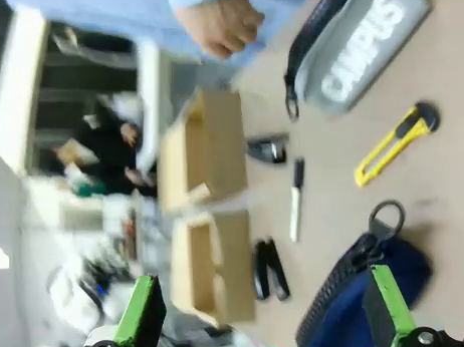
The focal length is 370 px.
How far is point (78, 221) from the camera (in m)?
5.664
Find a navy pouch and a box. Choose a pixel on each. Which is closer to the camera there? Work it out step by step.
Navy pouch: pixel (333, 332), depth ~ 37.9 cm
Box: pixel (217, 139), depth ~ 77.1 cm
Depths: 37.9 < 77.1
Answer: navy pouch
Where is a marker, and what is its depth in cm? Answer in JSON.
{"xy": [295, 207], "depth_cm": 58.4}
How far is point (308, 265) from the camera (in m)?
0.561
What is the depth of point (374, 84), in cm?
41.8
